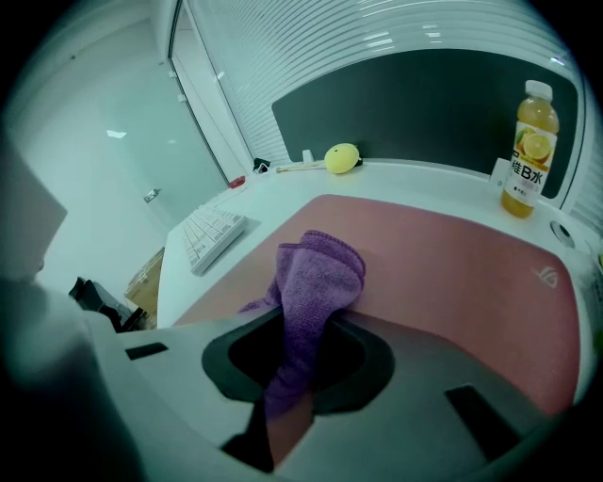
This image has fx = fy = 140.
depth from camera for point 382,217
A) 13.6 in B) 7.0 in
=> B) 7.0 in
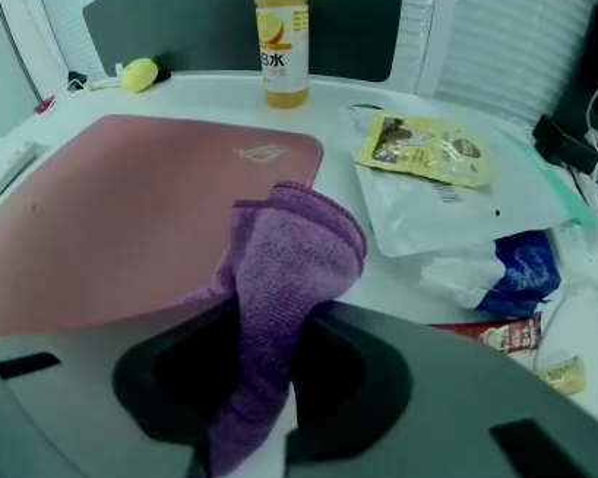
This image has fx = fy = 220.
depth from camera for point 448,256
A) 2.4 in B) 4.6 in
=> B) 4.6 in
